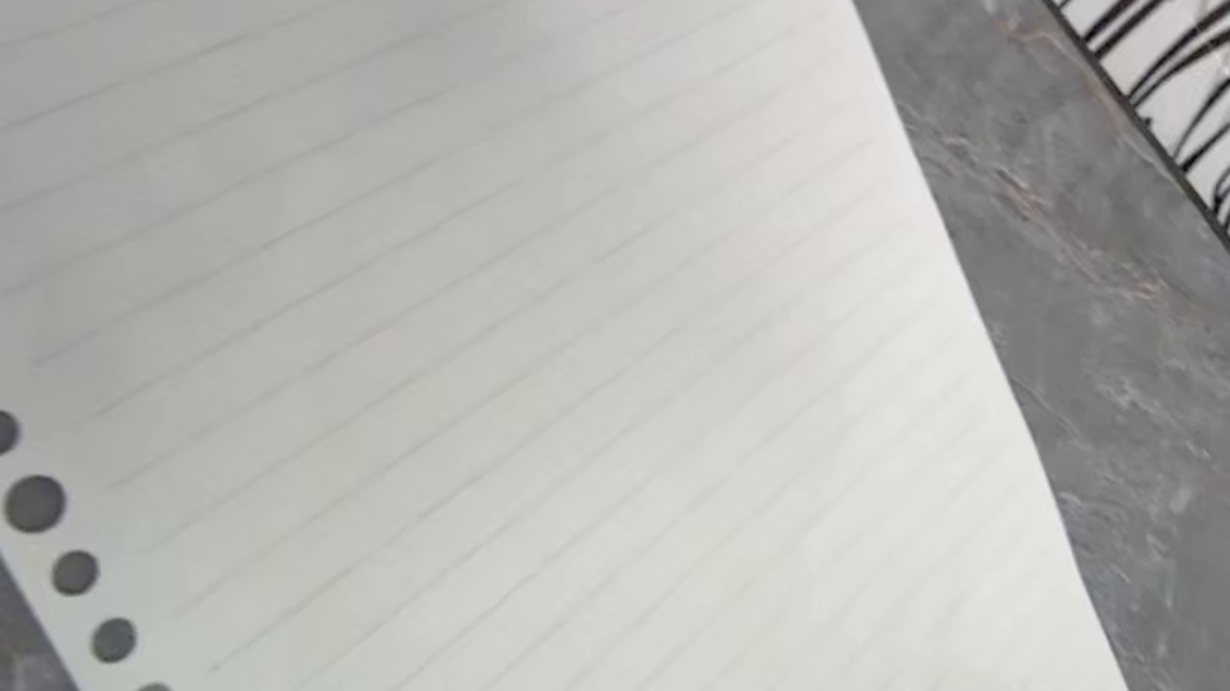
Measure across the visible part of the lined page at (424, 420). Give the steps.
Real size: about 17.5 cm
Edges: (32, 606), (924, 184)
Size in pixels = sqrt((924 - 32)^2 + (606 - 184)^2) = 987 px
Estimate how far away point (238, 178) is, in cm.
14.5
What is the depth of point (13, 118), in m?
0.131
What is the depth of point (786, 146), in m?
0.204
